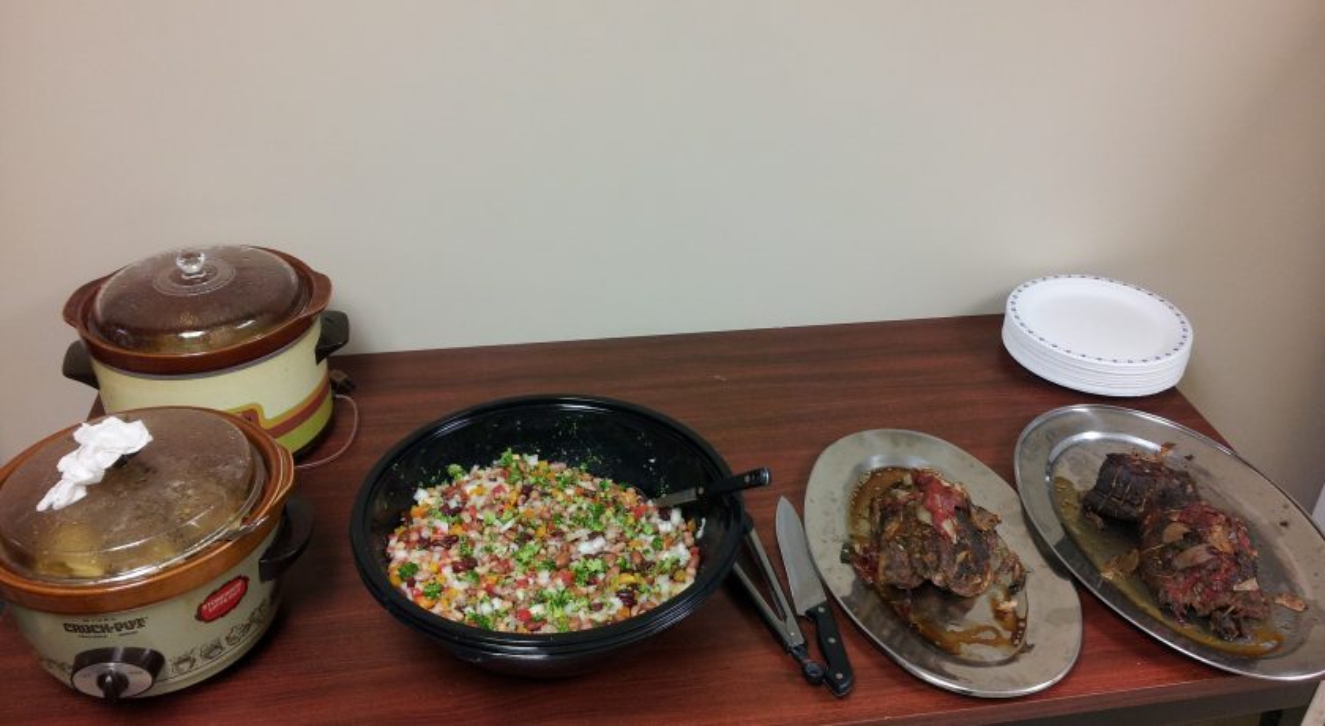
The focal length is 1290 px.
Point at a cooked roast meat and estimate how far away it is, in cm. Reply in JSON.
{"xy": [933, 538], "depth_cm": 133.7}
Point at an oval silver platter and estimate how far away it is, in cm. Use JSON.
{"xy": [884, 622], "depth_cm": 130.7}
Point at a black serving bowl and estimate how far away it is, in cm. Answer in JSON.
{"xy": [574, 444], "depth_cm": 146.1}
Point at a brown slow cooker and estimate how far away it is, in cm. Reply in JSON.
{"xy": [212, 338], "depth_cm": 135.6}
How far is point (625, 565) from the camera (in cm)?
134.1
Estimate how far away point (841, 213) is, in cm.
169.9
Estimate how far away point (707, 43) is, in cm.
154.6
